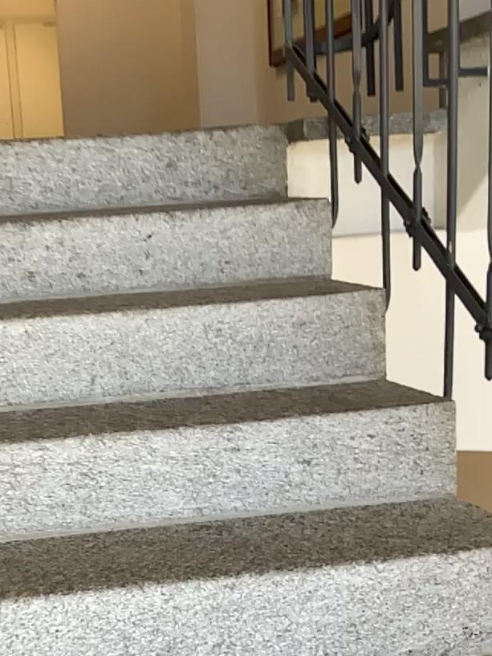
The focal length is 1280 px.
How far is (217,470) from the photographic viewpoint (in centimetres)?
200

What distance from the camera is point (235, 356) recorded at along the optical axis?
227 cm

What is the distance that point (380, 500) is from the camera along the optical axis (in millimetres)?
2004

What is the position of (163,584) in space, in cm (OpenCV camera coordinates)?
(-11, 34, 168)

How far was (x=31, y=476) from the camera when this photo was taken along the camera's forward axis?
6.28 ft

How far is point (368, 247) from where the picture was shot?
2.70 meters

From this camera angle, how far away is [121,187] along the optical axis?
271cm

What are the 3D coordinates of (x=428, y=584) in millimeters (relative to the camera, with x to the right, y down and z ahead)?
(251, 352, 1765)

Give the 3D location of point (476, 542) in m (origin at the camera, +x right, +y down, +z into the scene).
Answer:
(0.32, 0.30, 1.83)

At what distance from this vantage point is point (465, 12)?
2.63 metres

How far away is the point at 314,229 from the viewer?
2581 millimetres

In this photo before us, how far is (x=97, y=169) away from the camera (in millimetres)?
2744
